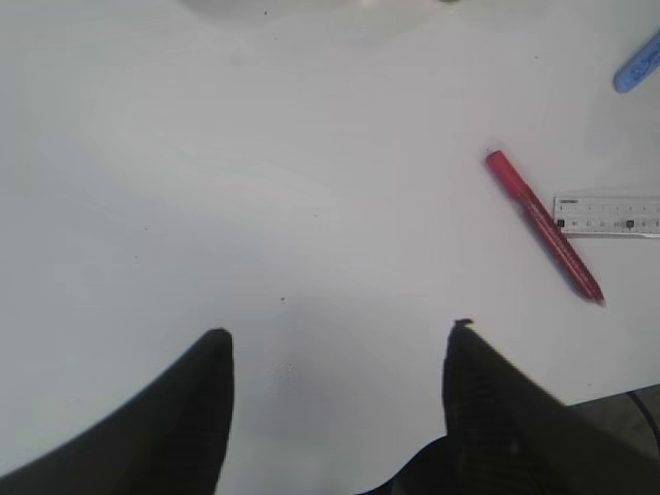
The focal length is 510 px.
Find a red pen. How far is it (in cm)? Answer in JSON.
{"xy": [539, 219], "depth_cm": 34.3}
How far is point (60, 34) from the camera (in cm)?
29.8
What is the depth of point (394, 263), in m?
0.337
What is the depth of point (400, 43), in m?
0.334
